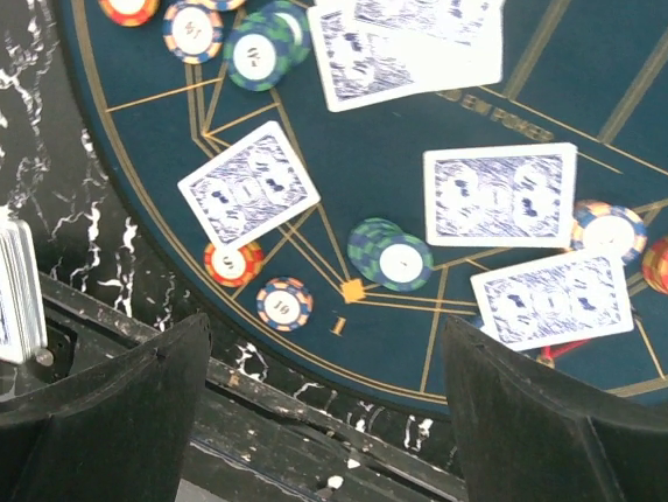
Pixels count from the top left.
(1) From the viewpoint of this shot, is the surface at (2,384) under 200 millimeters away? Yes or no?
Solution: no
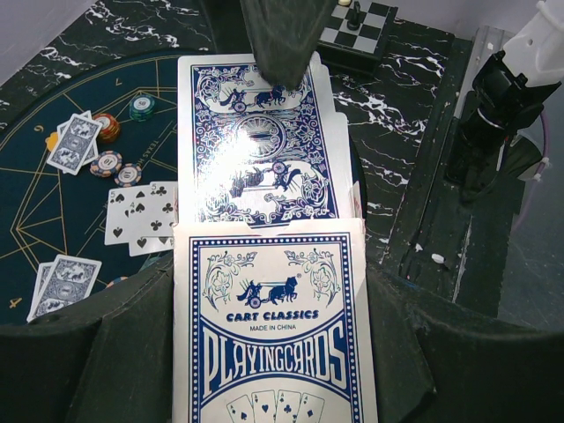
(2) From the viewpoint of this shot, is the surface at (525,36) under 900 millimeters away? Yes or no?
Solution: yes
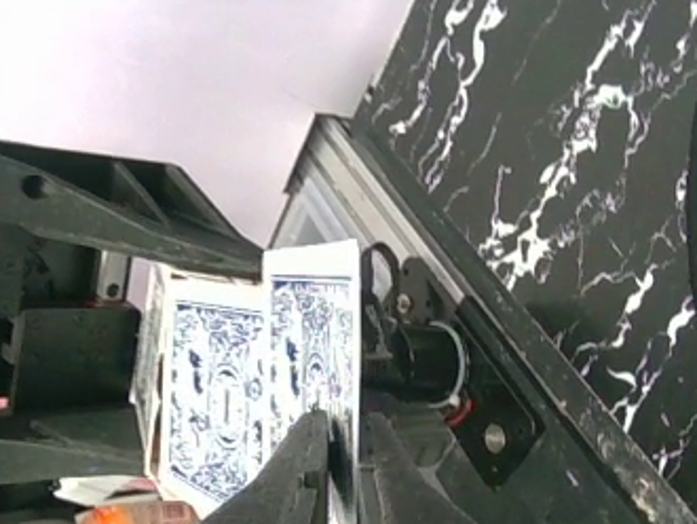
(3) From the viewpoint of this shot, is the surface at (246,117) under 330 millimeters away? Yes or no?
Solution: no
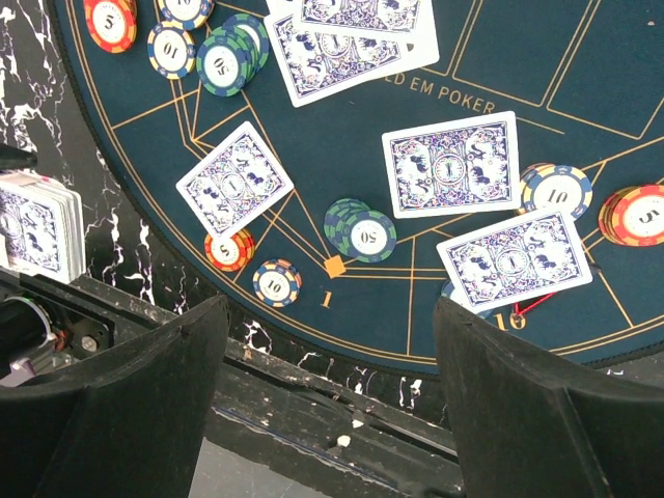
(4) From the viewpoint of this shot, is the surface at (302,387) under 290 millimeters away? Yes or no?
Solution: no
